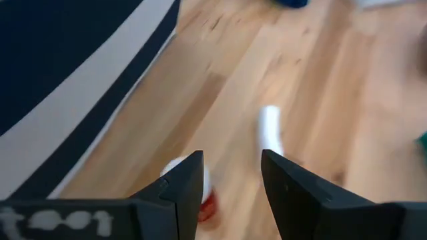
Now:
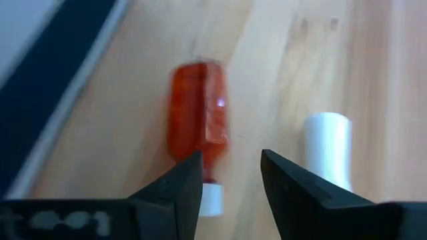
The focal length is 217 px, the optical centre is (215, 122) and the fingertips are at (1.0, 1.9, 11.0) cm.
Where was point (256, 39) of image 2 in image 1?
[248, 66]
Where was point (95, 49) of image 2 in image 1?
[151, 63]
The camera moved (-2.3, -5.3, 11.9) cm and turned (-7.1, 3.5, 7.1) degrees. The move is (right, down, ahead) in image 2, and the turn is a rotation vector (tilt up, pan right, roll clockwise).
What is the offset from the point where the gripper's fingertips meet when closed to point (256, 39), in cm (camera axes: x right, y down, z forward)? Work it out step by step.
Match in image 1: (248, 66)
Lens distortion: small
Corrected for the turn = (248, 66) rotated by (7.1, -3.5, -7.1) degrees = (227, 34)
Shift in x = 227 - 256 = -29 px
Pixels from centre = 227 - 215 = 12 px
Depth = (focal length * move right - pixels from centre * move ahead) / shift = (217 * (-2.3) - 12 * 11.9) / (-29) = (-499.1 - 142.8) / (-29) = -641.9 / (-29) = 22.1 cm
Right of the camera = (x - centre x) * depth / focal length = (256 - 215) * 22.1 / 217 = 4.2 cm
Down from the camera = (y - centre y) * depth / focal length = (39 - 122) * 22.1 / 217 = -8.5 cm
From the fingertips = (right, down, depth) - fingertips = (4.2, -8.5, 22.1) - (1.0, 1.9, 11.0) = (3.2, -10.4, 11.1) cm
Would closing now pinch that exact spot? no
